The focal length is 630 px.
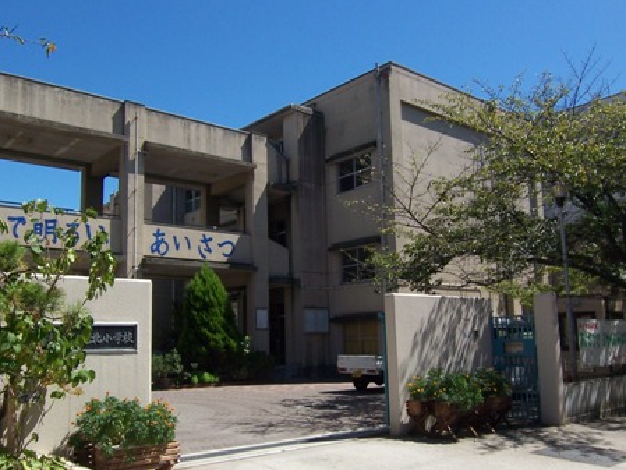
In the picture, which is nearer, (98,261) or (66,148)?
(98,261)

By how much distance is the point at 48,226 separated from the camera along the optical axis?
62.7 feet

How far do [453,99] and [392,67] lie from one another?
9.69 meters

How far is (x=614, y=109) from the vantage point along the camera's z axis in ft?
45.7

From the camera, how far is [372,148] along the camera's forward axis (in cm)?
2555

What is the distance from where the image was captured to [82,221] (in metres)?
6.01

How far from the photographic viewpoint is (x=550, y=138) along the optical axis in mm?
13426

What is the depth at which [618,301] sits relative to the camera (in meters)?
15.2

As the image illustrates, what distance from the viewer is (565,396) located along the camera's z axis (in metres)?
11.4

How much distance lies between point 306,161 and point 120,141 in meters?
8.49

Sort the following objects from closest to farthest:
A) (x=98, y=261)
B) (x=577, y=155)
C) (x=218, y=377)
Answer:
(x=98, y=261)
(x=577, y=155)
(x=218, y=377)

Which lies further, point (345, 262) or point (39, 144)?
point (345, 262)

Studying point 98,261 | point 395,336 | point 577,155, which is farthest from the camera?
point 577,155

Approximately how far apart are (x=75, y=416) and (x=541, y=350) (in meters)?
8.17

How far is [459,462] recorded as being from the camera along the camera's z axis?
8.43m

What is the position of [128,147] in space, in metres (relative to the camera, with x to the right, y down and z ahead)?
(-6.36, -3.03, 21.69)

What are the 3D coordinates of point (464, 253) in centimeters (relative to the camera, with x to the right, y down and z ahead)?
(352, 43, 1477)

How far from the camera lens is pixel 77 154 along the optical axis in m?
22.6

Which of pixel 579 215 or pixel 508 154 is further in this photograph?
pixel 579 215

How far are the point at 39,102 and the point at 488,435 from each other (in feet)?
55.9

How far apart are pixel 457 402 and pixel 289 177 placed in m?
18.3

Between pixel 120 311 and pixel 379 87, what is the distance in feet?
66.9

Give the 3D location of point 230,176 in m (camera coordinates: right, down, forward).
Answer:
(-3.41, -2.41, 26.08)
